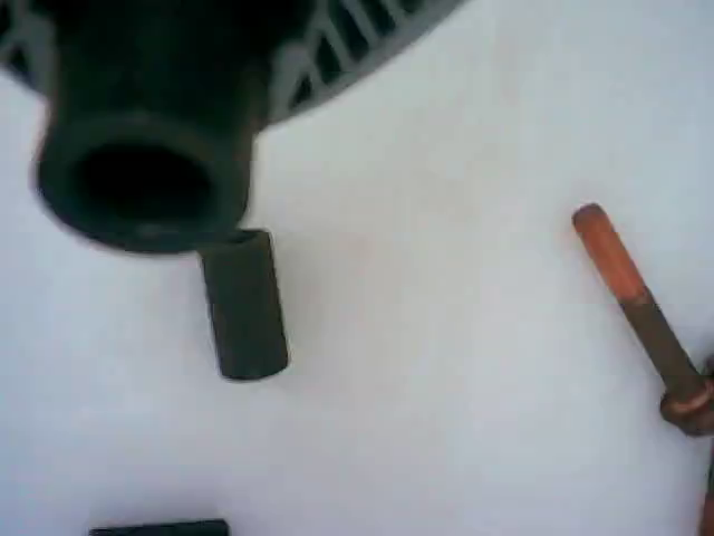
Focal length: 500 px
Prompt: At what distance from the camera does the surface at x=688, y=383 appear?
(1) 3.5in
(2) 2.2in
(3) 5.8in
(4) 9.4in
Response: (4)

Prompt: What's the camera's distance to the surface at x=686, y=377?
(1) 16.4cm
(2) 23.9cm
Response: (2)

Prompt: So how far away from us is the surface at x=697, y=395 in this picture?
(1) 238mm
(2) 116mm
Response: (1)

